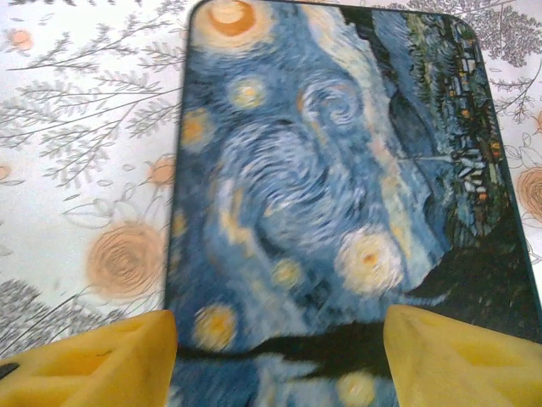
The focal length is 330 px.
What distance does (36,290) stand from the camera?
6.67 inches

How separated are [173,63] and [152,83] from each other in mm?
20

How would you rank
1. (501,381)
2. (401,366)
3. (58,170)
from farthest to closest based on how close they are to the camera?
1. (58,170)
2. (401,366)
3. (501,381)

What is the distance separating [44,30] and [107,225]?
0.141 metres

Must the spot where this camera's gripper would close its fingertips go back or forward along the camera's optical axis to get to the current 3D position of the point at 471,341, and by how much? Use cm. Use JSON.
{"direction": "back", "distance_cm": 2.4}

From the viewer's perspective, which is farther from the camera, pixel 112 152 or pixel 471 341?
pixel 112 152

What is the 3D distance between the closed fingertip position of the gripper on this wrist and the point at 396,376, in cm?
3.4

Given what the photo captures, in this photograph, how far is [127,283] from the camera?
0.573 feet

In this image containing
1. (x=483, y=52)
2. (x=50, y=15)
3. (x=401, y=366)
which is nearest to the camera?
(x=401, y=366)

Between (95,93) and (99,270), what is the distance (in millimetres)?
110

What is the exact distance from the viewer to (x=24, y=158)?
0.189 m

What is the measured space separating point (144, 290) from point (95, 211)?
53 mm

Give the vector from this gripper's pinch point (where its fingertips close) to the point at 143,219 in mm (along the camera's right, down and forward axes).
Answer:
(-72, -26, 92)

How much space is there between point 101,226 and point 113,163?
0.125 feet

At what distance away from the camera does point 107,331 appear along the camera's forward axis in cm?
7.8

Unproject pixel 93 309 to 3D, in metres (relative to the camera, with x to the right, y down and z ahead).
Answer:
(-0.090, 0.054, 0.169)

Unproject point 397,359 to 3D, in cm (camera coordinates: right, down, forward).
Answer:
(3.3, 3.9, 8.3)

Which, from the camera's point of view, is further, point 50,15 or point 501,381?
point 50,15

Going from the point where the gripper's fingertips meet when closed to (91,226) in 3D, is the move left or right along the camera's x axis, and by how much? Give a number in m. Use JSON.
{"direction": "left", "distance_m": 0.099}

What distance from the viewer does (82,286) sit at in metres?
0.172

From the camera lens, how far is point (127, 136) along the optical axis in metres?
0.199

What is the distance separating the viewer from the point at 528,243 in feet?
0.665

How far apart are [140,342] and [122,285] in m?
0.113

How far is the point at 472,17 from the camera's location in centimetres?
25.7

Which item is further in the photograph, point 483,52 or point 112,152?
point 483,52

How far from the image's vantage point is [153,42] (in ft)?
0.724

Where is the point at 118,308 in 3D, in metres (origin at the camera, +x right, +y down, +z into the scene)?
(-0.078, 0.054, 0.171)
